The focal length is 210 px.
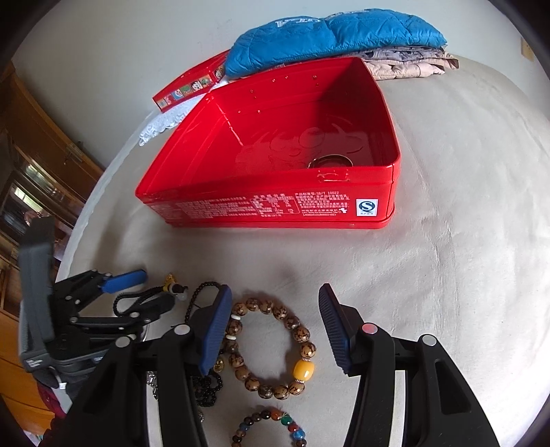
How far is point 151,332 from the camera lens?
181mm

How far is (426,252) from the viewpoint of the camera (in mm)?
130

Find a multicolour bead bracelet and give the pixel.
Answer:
[271,426]

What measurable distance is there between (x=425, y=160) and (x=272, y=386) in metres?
0.244

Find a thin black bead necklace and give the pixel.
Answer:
[206, 388]

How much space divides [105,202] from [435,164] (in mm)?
651

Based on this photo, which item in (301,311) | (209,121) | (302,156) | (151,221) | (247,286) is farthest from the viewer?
(209,121)

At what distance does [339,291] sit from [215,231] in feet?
0.444

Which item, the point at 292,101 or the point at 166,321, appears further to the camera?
the point at 292,101

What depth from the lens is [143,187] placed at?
20.0 cm

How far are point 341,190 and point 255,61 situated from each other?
0.383 metres

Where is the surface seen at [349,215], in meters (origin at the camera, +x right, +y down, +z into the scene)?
(0.054, -0.013, 0.147)

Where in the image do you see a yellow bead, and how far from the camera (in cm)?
(304, 370), 11.7 cm

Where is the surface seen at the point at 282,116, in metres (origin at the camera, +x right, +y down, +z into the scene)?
(0.011, -0.175, 0.280)

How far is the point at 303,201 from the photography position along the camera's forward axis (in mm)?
144

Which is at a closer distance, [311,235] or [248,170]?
[311,235]

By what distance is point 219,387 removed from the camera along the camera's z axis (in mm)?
132

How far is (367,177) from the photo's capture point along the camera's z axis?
0.109 metres

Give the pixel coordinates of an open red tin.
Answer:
(275, 206)

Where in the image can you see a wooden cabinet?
[45, 154]

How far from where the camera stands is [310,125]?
0.811 feet

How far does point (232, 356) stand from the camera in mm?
138
